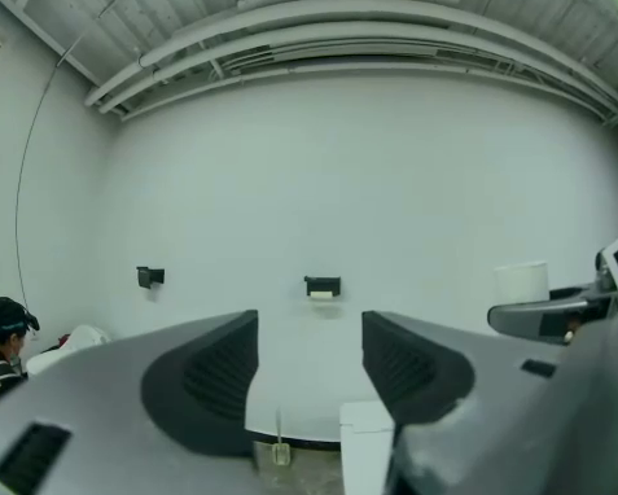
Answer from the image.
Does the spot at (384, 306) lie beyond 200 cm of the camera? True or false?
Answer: False
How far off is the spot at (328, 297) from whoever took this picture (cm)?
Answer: 91.5
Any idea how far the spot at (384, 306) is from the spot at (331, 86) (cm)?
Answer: 144.9
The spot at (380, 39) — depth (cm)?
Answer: 82.4
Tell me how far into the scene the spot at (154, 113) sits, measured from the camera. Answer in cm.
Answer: 130.0
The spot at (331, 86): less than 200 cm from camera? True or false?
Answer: True
